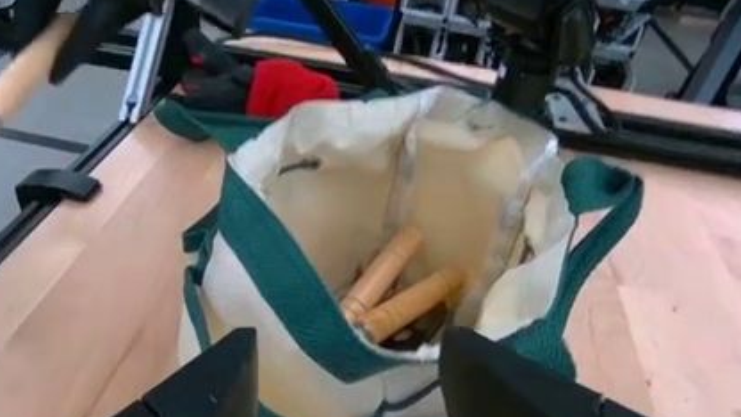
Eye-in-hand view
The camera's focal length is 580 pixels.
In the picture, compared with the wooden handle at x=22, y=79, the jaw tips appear lower.
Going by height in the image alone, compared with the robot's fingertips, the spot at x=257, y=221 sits higher.
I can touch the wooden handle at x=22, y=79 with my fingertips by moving 15 cm to the left, 3 cm up and 22 cm forward.
